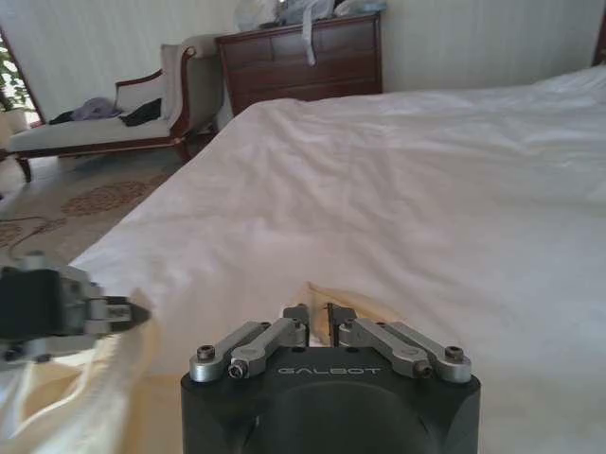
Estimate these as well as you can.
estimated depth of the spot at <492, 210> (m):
0.51
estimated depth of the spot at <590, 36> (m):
2.72
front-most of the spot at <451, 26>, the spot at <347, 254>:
spot at <347, 254>
